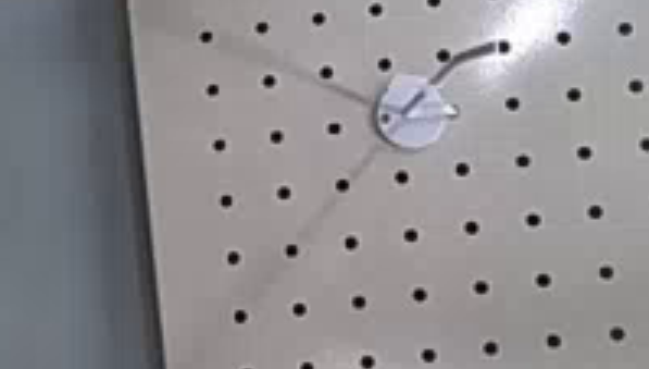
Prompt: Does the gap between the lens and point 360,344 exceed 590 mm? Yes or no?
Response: No.

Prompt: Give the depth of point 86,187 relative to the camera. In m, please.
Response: 0.38 m.

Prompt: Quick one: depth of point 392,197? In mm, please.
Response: Close to 361 mm.

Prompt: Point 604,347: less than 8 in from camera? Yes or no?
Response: No.

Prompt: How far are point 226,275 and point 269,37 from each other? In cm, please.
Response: Roughly 12 cm.

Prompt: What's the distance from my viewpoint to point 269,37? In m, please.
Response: 0.37 m.

